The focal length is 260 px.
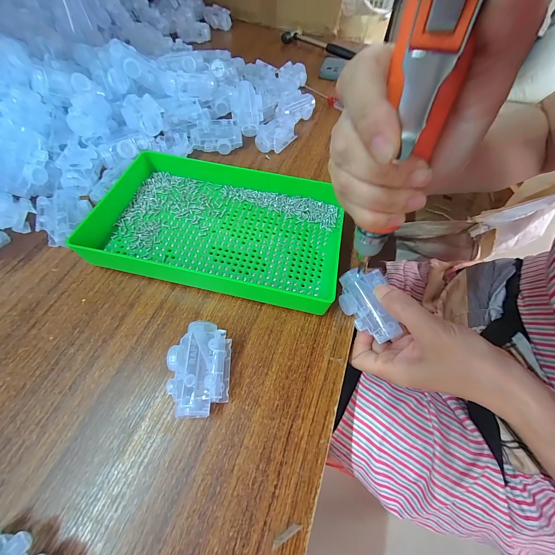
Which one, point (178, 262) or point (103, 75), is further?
point (103, 75)

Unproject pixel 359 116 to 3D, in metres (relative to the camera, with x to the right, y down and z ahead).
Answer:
(0.039, -0.076, 0.120)

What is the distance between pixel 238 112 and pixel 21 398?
37.6 centimetres

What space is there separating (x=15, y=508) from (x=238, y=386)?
156mm

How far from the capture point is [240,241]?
0.880 feet

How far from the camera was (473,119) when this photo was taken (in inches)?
4.97

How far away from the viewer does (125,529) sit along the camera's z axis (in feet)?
0.54

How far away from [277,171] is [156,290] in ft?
0.74

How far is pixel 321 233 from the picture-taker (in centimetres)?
28.0

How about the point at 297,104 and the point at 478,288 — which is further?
the point at 297,104

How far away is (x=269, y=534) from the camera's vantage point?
16.4 centimetres

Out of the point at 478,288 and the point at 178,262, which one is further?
the point at 478,288

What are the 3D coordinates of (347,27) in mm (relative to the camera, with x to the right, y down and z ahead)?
(172, -614, 626)

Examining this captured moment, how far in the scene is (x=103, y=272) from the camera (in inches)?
10.09

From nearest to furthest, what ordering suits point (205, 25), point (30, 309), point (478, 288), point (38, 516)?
1. point (38, 516)
2. point (30, 309)
3. point (478, 288)
4. point (205, 25)

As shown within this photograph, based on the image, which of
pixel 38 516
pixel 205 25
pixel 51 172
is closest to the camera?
pixel 38 516

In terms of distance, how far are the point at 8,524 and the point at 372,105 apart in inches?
12.55

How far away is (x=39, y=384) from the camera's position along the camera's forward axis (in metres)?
0.20

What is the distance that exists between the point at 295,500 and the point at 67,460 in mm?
160

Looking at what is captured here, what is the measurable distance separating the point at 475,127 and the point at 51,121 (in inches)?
15.89

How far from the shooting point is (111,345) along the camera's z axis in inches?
8.65

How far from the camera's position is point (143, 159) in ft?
0.97

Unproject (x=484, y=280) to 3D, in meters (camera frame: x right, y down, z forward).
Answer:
(0.262, 0.004, 0.323)
